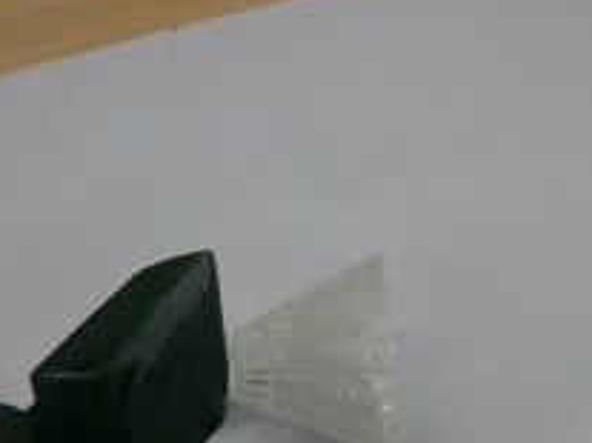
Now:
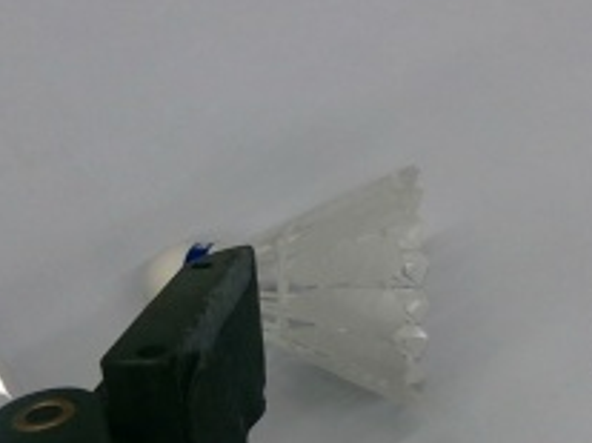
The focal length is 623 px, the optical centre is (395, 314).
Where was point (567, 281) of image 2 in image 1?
[521, 364]
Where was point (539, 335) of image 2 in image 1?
[500, 409]
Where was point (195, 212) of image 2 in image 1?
hidden
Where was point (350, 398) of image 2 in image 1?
out of view
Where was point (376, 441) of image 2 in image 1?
out of view
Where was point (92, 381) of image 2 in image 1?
out of view
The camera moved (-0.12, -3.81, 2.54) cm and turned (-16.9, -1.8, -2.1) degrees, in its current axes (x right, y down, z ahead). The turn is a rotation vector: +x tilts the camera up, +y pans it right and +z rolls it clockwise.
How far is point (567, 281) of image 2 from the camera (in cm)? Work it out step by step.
Match in image 1: (521, 364)
Lens distortion: small
Without the rotation = (521, 364) rotated by (16.9, 1.8, 2.1) degrees = (546, 183)
Disparity in y = 183 - 281 = -98 px
Pixels from centre = 183 - 314 = -131 px
Depth = (focal length * move down - pixels from centre * move ahead) / disparity = (623 * (-3.81) - (-131) * 2.54) / (-98) = (-2373.63 - (-332.74)) / (-98) = -2040.89 / (-98) = 20.8 cm
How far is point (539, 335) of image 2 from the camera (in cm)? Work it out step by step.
Match in image 1: (500, 409)
Lens distortion: small
Without the rotation = (500, 409) rotated by (16.9, 1.8, 2.1) degrees = (520, 228)
Disparity in y = 228 - 335 = -107 px
Pixels from centre = 228 - 314 = -86 px
Depth = (focal length * move down - pixels from centre * move ahead) / disparity = (623 * (-3.81) - (-86) * 2.54) / (-107) = (-2373.63 - (-218.44)) / (-107) = -2155.19 / (-107) = 20.1 cm
